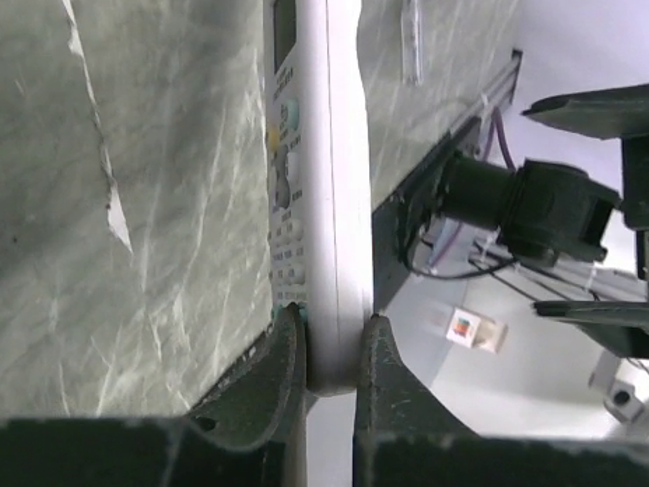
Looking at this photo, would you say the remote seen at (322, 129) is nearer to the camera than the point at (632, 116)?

Yes.

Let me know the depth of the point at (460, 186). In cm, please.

The depth is 49.3 centimetres.

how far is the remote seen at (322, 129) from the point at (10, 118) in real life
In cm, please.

My estimate is 7.7 centimetres.

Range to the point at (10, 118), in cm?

I'd say 14.0 centimetres.

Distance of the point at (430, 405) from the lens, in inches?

Approximately 3.3 inches.

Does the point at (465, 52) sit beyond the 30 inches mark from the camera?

No.

